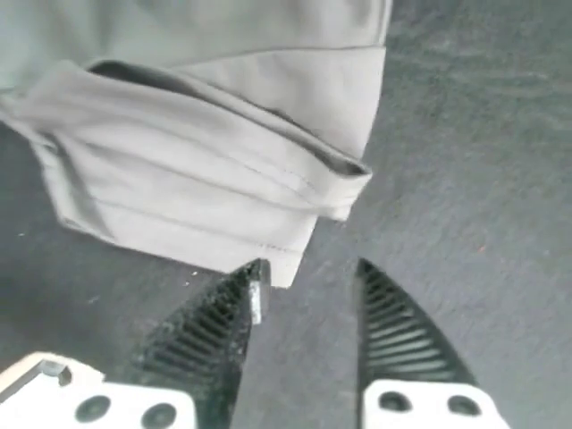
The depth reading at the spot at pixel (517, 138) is 178 millimeters.
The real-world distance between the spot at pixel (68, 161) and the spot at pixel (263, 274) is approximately 114 millimeters.
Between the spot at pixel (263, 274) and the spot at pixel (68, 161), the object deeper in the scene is the spot at pixel (68, 161).
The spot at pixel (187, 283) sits 208 millimeters from the camera.
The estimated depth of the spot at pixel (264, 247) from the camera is 200 millimeters.
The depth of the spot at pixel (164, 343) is 92 millimeters.
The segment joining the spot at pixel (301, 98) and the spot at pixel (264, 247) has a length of 73 millimeters.
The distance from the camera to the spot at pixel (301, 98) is 172 millimeters.
